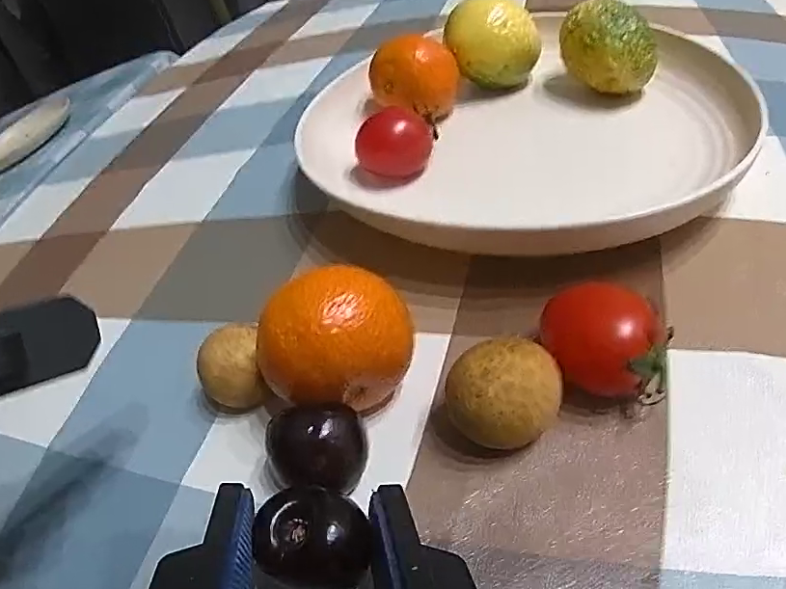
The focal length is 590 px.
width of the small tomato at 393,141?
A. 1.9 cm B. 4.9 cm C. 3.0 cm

C

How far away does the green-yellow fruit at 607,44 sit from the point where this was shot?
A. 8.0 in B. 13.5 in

A

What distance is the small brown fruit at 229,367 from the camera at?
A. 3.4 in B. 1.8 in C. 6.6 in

C

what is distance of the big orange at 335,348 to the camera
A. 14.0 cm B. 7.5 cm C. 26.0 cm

A

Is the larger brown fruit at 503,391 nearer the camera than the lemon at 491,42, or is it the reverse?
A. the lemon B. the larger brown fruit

B

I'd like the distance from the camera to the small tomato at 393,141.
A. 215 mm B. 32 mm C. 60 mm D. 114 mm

A

